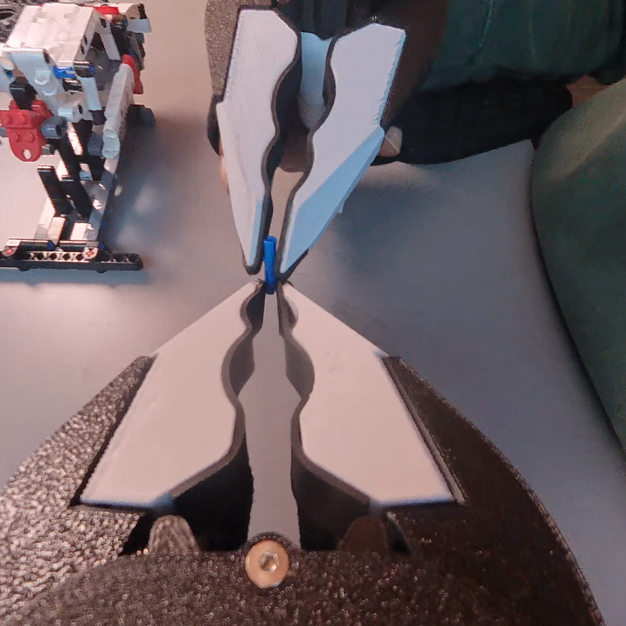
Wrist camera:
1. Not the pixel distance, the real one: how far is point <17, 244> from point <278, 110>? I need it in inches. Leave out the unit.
7.0
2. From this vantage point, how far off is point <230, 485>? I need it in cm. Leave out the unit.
6.8
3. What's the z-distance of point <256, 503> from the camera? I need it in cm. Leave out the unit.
16.4
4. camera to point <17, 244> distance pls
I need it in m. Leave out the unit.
0.210
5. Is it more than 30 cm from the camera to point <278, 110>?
No.
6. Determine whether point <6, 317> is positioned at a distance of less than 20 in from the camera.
Yes.
